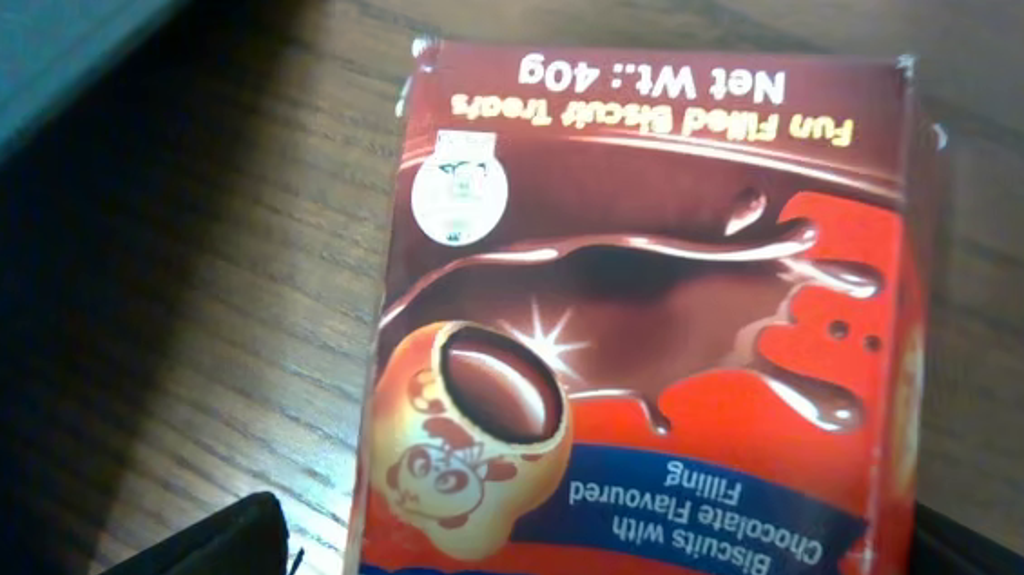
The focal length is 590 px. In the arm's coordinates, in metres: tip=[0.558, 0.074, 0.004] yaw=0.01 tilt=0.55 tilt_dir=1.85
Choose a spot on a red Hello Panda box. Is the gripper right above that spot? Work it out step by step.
Red Hello Panda box: pixel (635, 479)
Spot straight below the gripper: (562, 540)
Offset right in the picture ≈ 0.013 m
Offset up in the picture ≈ 0.015 m
Picture right, in the arm's axes = (cos(yaw), sin(yaw)) = (cos(0.01), sin(0.01)) = (1.000, 0.010)
Picture up, in the arm's axes = (-sin(yaw), cos(yaw)) = (-0.010, 1.000)
Move = offset right × picture right + offset up × picture up = 0.013 × (1.000, 0.010) + 0.015 × (-0.010, 1.000) = (0.013, 0.015) m
Target = tip + move = (0.558, 0.074) + (0.013, 0.015) = (0.571, 0.089) m
Length of the move = √(0.013² + 0.015²) = 0.01985 m
Lined up (within 0.02 m)? 0.01985 < 0.02, so yes
